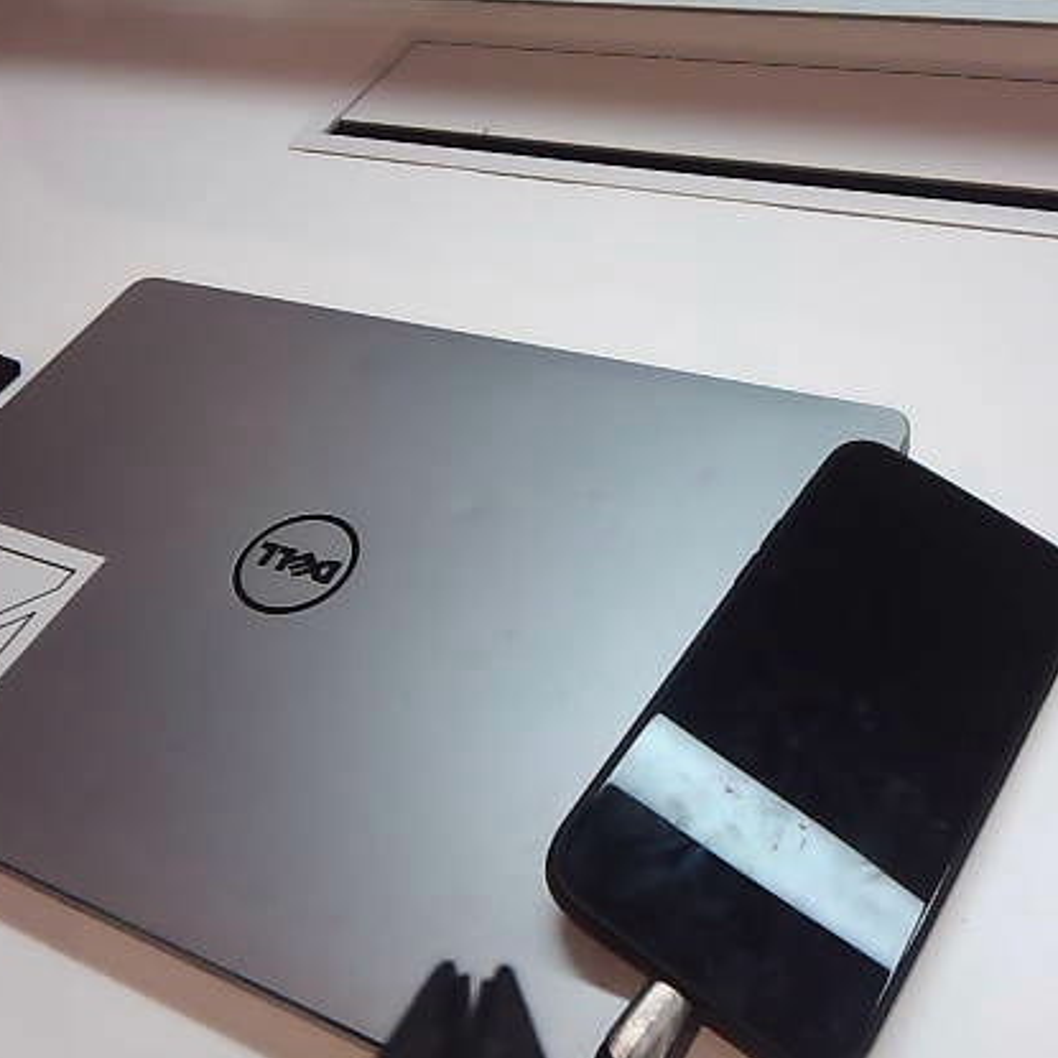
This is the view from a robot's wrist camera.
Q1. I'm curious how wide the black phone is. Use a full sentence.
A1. The black phone measures 3.2 inches across.

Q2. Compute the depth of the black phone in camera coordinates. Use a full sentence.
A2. Measured from the camera, the black phone is 11.1 inches away.

